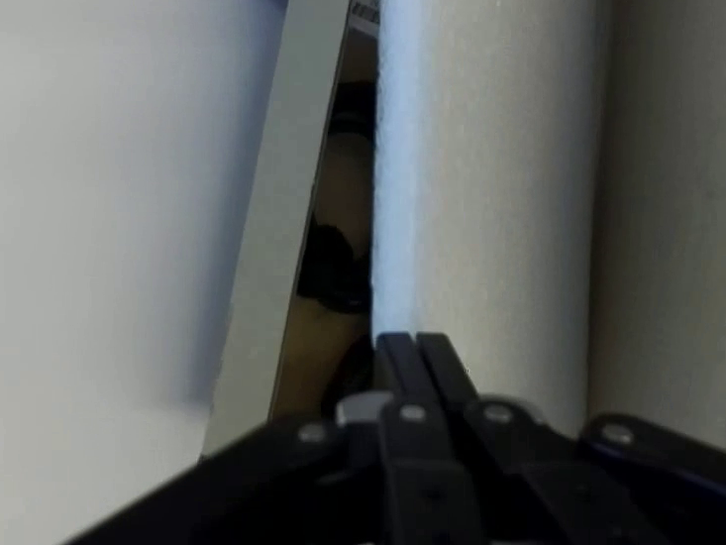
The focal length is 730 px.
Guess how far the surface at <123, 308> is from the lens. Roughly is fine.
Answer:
The depth is 27 centimetres.
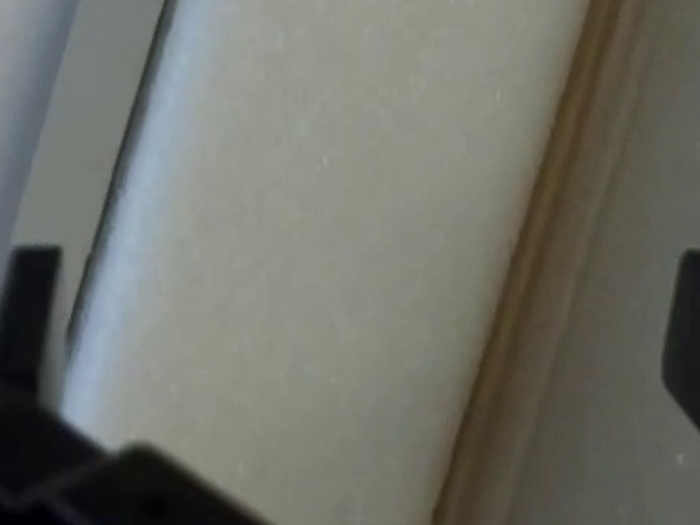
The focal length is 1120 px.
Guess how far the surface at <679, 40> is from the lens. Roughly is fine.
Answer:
The depth is 30 centimetres.
